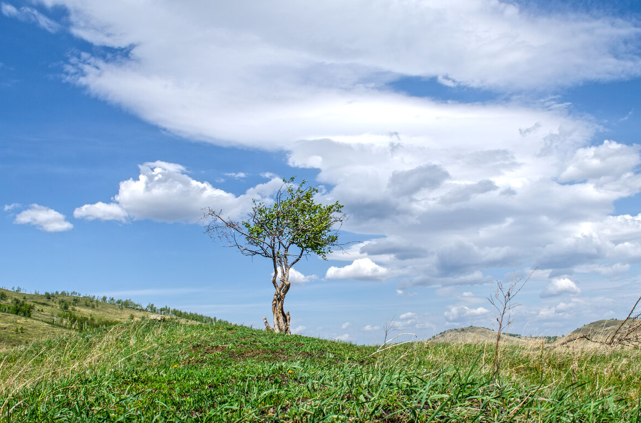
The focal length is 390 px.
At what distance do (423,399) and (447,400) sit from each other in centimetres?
39

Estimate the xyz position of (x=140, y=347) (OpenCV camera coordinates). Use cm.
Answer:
(-502, 380, 1101)

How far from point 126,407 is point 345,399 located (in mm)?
2239

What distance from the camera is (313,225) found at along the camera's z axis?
18375 mm

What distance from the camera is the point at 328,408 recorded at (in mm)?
3218

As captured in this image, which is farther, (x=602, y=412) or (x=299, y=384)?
(x=299, y=384)

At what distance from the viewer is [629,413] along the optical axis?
3.62m

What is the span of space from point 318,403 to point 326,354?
706 cm

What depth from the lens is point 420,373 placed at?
394 centimetres

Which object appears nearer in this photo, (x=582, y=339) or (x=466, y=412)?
(x=466, y=412)

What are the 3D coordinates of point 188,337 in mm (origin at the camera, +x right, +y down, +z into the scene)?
(-4087, 3925, 12202)

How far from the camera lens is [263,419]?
3.28 meters

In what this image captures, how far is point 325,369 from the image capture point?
17.3 ft

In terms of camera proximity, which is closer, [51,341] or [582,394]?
[582,394]

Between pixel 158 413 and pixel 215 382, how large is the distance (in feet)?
4.00

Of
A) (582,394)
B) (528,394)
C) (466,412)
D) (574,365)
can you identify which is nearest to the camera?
(466,412)

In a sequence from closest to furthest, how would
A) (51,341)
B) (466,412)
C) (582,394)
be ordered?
(466,412), (582,394), (51,341)

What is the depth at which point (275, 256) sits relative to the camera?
59.5 feet

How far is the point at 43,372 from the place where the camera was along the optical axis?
724 centimetres

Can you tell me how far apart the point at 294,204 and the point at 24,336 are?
14634mm

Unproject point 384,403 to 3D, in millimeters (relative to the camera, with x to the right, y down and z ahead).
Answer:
(531, 1601, 3264)

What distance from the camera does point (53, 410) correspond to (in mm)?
4018

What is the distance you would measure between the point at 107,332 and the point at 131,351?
5.53m
